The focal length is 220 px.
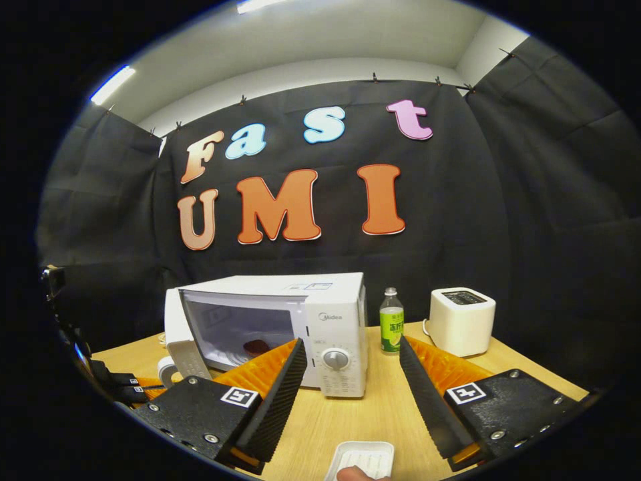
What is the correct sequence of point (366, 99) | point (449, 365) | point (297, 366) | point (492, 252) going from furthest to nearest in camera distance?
point (366, 99), point (492, 252), point (297, 366), point (449, 365)

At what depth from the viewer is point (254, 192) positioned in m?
0.828

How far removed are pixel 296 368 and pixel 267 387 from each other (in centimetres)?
3.7

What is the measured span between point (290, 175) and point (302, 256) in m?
0.364

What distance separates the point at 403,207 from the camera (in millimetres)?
718

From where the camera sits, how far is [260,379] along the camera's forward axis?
92 mm

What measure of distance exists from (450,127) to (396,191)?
46.6 centimetres

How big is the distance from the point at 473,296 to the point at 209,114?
150.9cm

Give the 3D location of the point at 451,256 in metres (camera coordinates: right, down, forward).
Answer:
(0.475, 0.064, 0.669)

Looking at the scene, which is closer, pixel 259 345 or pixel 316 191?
pixel 259 345

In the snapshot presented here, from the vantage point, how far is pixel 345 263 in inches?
29.59

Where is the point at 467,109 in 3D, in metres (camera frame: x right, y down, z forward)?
(0.692, -0.763, 0.654)

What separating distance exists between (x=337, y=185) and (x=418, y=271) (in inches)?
18.49

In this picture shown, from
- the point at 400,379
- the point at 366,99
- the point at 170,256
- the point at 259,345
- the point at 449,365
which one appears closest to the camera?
the point at 449,365

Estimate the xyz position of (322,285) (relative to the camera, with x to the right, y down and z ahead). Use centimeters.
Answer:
(0.2, 10.2, 41.7)

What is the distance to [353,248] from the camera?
0.748m

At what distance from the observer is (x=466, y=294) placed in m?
0.430

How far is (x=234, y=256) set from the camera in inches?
33.02

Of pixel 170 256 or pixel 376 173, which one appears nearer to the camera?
pixel 376 173

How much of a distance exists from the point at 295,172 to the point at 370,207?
0.333 m

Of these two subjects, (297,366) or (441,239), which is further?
(441,239)

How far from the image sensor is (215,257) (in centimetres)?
85.8

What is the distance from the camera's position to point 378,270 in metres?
0.727
